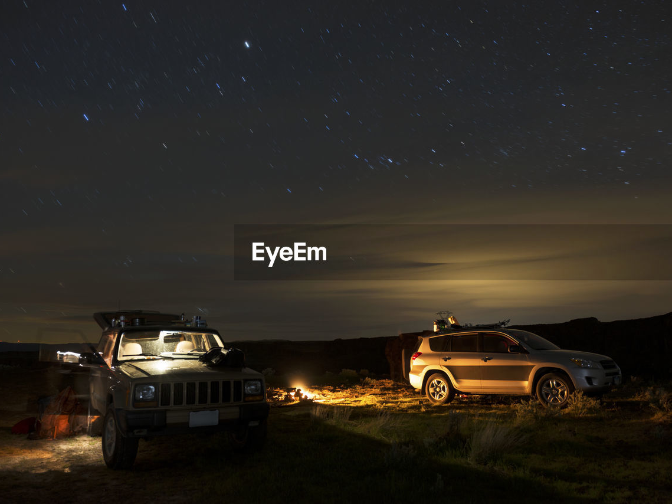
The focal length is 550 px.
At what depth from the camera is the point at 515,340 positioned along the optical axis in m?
12.3

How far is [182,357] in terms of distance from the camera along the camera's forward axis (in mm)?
8992

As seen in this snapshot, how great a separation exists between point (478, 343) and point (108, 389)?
328 inches

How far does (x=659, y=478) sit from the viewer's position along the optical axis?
6.70 m

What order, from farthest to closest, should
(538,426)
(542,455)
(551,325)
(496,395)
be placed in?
(551,325) > (496,395) > (538,426) > (542,455)

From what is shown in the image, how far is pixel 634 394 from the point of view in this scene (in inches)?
574

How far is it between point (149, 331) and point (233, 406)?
241 centimetres

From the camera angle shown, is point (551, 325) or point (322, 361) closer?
point (551, 325)

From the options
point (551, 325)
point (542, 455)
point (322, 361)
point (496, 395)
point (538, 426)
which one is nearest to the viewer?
point (542, 455)

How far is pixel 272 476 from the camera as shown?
22.5 ft

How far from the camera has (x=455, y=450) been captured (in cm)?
816

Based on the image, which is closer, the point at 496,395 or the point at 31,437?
the point at 31,437

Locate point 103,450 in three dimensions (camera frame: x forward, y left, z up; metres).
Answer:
(7.81, 3.30, -2.82)

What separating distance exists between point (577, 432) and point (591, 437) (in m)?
0.33

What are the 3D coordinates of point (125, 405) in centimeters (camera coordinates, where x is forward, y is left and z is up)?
(729, 279, -205)

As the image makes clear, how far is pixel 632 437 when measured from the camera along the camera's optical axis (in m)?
8.78

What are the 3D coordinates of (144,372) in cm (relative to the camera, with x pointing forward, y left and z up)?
(762, 266, -168)

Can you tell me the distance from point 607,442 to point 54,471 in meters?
8.21

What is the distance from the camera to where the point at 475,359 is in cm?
1284

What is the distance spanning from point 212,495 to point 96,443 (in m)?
4.43

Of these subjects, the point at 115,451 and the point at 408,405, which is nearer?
the point at 115,451

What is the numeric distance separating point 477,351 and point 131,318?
7.78m

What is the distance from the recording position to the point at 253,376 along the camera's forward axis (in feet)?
26.3
